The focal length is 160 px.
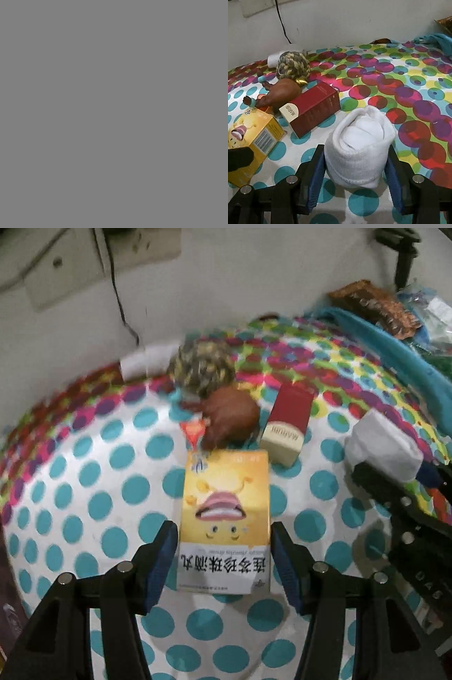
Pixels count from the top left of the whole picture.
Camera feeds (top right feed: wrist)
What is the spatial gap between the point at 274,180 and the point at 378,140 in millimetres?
109

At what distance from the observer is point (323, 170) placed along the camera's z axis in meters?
0.102

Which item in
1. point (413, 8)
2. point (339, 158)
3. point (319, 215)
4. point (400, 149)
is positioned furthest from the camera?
point (413, 8)

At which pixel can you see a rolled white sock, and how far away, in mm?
[360,139], 91 mm

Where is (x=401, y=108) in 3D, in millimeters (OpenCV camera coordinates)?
(69, -4, 169)

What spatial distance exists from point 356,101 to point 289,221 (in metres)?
0.155

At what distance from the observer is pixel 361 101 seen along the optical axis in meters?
0.187

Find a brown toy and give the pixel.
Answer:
(283, 93)

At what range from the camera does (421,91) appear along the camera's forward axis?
0.595 ft

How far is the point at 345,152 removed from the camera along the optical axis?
83 millimetres

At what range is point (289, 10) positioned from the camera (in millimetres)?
255

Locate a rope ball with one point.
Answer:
(293, 67)

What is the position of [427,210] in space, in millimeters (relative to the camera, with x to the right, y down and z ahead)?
(35, 42, 50)

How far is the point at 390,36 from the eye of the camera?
282mm

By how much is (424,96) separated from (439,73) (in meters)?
0.066

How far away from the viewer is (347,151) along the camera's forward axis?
0.084 meters

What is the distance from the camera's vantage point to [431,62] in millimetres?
222

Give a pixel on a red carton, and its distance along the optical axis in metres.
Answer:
(314, 111), 0.160 metres

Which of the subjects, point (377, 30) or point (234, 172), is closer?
point (234, 172)

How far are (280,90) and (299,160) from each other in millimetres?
81

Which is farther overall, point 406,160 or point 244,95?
point 244,95
